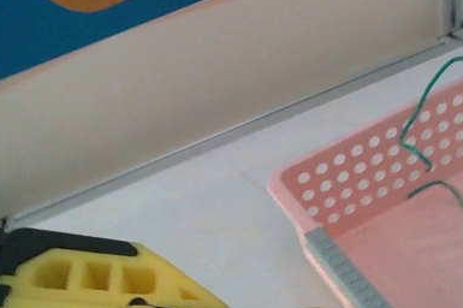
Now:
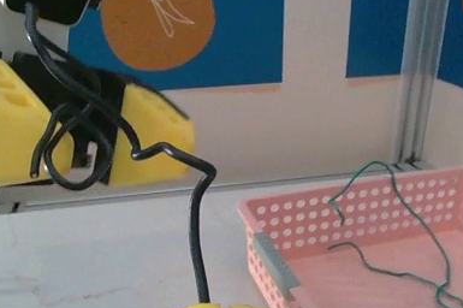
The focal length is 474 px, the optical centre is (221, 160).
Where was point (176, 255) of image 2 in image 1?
[204, 254]
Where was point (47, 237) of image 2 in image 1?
hidden
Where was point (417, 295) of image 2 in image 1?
out of view
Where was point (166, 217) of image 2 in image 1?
[180, 195]
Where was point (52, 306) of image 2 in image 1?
out of view
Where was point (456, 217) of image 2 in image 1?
out of view
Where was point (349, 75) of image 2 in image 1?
out of view
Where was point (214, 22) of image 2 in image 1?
out of view
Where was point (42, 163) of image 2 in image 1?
moved
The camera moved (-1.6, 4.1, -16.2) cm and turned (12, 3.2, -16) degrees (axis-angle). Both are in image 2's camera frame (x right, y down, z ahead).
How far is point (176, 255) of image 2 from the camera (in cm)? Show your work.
Same point in image 1: (204, 254)
Lens distortion: small
Without the rotation = (204, 254) rotated by (-12, -3.2, 16) degrees = (134, 350)
Shift in y = 350 − 255 = 95 px
Pixels from centre = 350 − 160 = 190 px
Depth = (focal length × move down − pixels from centre × move ahead) / shift = (474 × 4.1 − 190 × (-16.2)) / 95 = (1943.4 − (-3078)) / 95 = 5021.4 / 95 = 52.9 cm
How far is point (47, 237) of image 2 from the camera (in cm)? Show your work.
Same point in image 1: hidden, so can't triangulate
Depth by eye ≈ 57.3 cm
